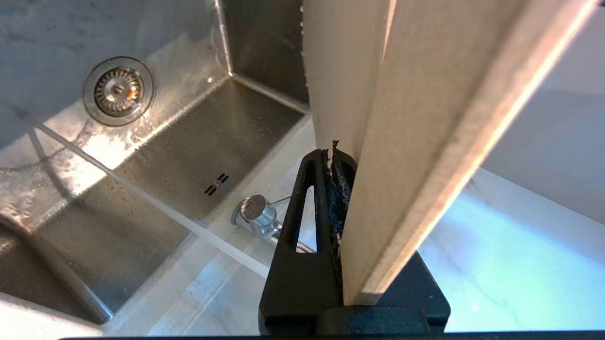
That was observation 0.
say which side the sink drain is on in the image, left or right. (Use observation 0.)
left
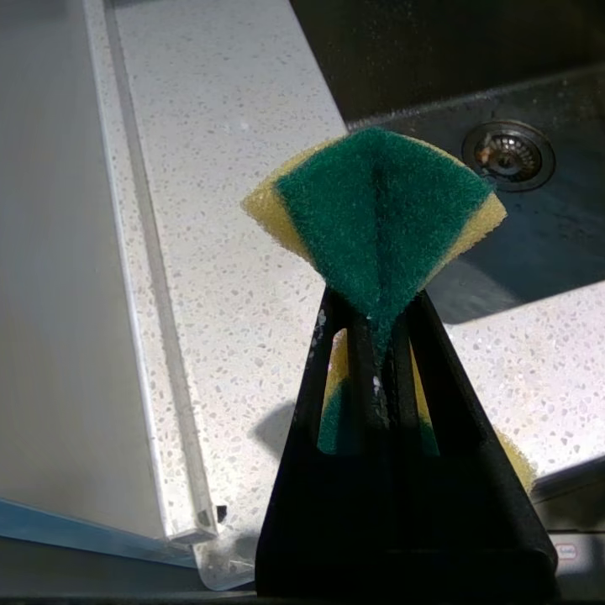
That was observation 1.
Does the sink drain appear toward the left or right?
right
